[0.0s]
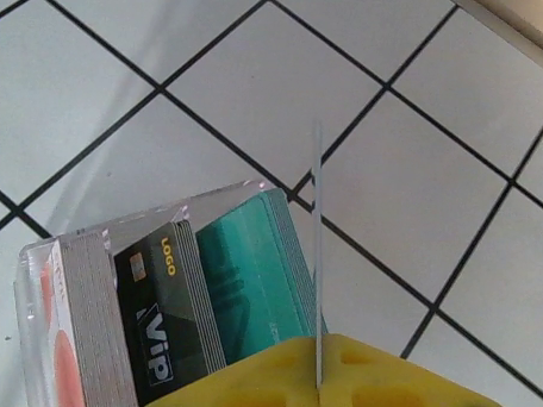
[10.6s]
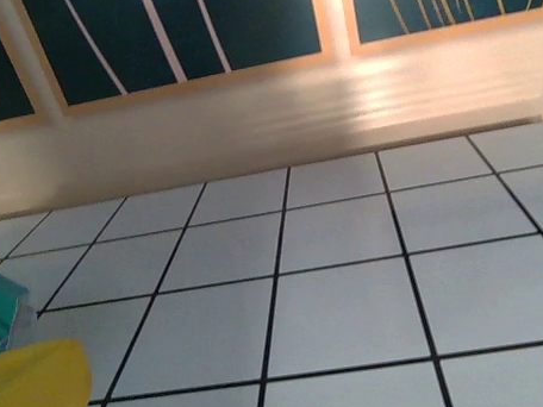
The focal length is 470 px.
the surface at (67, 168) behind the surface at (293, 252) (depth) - 8.5 inches
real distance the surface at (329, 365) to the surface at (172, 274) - 7.0 inches
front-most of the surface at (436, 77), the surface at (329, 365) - The surface at (329, 365)
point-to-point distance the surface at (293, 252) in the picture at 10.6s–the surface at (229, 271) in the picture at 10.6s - 2.1 inches
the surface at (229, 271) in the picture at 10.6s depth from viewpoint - 15.3 inches
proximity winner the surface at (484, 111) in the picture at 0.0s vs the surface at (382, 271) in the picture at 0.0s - The surface at (382, 271) in the picture at 0.0s
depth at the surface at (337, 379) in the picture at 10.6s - 10.5 inches
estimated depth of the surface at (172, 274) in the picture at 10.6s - 16.0 inches
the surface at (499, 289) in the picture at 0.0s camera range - 10.3 inches
